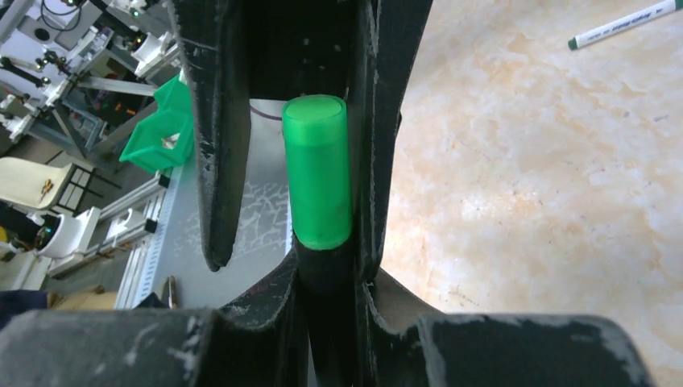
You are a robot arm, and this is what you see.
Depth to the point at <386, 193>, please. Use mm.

about 89 mm

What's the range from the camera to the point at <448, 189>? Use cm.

about 41.0 cm

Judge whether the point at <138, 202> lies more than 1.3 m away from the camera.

no

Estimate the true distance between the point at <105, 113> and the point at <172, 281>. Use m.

about 3.145 m

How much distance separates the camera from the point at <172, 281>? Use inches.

about 24.4 in

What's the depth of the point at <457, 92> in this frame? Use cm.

about 46.9 cm

